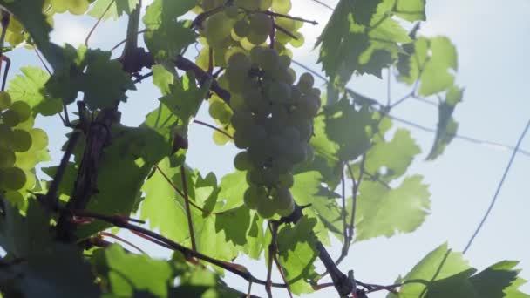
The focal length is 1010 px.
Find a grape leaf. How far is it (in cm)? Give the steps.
Pixel: (124, 172)
Opposite edges: (85, 236), (149, 128)
Span in the image = √((149 − 85)² + (236 − 128)²) = 126 px
True span ≈ 11.9 cm
Distance from the camera = focal length × true span / span in the image = 1010 × 11.9 / 126 = 95.4 cm
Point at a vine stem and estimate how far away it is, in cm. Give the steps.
Pixel: (167, 243)
Opposite edges: (59, 206), (284, 287)
Span in the image = √((284 − 59)² + (287 − 206)²) = 239 px
True span ≈ 21.2 cm
Distance from the camera = focal length × true span / span in the image = 1010 × 21.2 / 239 = 89.6 cm
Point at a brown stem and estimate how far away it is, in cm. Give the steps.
Pixel: (187, 207)
Opposite edges: (182, 165), (194, 250)
Span in the image = √((194 − 182)² + (250 − 165)²) = 86 px
True span ≈ 8.6 cm
Distance from the camera = focal length × true span / span in the image = 1010 × 8.6 / 86 = 101.0 cm
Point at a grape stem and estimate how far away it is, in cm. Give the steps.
Pixel: (289, 16)
Opposite edges: (260, 11), (317, 23)
Span in the image = √((317 − 260)² + (23 − 11)²) = 58 px
True span ≈ 5.9 cm
Distance from the camera = focal length × true span / span in the image = 1010 × 5.9 / 58 = 102.7 cm
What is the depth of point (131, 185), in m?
0.965
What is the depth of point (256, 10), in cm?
102.0
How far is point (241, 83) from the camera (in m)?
0.987
